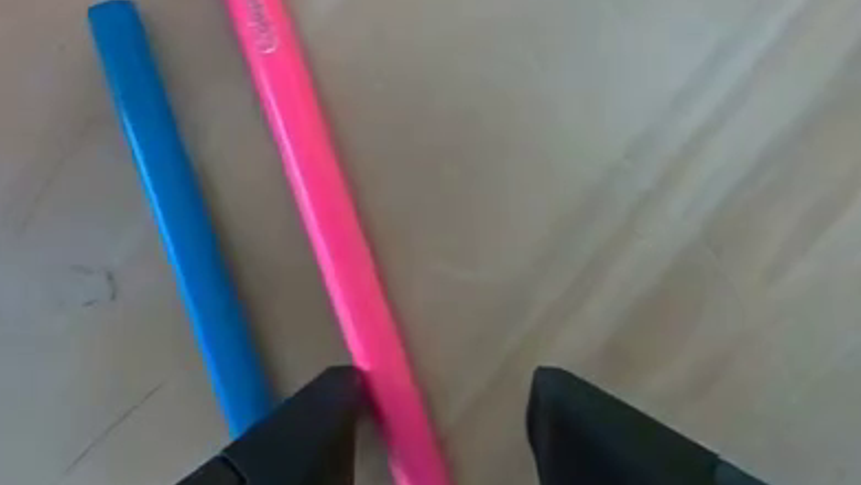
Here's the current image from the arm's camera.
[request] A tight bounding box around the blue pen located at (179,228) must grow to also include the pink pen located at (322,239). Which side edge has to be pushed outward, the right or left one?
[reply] right
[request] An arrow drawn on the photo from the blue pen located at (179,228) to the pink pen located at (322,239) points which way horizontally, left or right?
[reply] right
